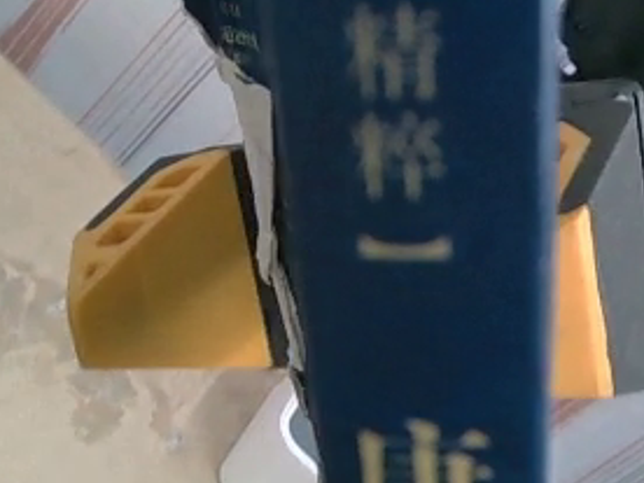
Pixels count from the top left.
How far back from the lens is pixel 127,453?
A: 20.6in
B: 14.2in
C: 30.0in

A

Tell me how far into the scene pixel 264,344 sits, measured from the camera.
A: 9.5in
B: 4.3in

A

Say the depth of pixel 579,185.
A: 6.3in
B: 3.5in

A

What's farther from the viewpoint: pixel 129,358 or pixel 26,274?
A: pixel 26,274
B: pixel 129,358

A

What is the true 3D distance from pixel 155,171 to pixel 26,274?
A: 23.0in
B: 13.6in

B

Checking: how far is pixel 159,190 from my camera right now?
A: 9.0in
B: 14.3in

A

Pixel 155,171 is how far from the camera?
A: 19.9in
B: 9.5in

B

